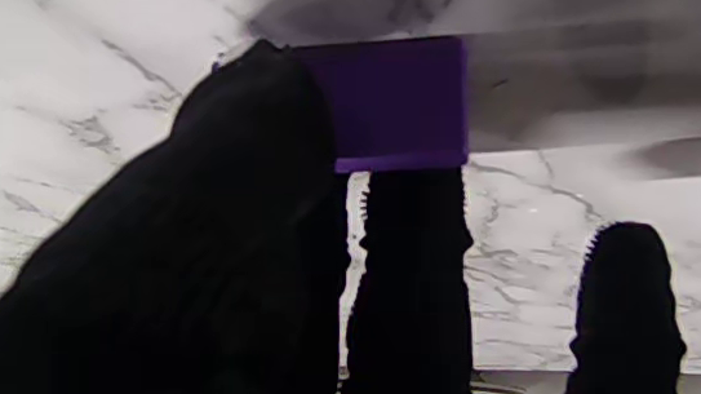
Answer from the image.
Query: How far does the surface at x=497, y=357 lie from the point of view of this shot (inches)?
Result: Maybe 17 in.
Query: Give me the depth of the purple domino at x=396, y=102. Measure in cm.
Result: 11 cm, roughly.
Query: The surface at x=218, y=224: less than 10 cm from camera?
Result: yes
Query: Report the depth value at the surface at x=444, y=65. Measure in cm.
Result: It's 11 cm away.
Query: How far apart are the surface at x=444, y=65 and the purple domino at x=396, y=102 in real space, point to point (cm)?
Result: Close to 1 cm.
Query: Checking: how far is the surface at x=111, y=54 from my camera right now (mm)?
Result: Looks like 125 mm.
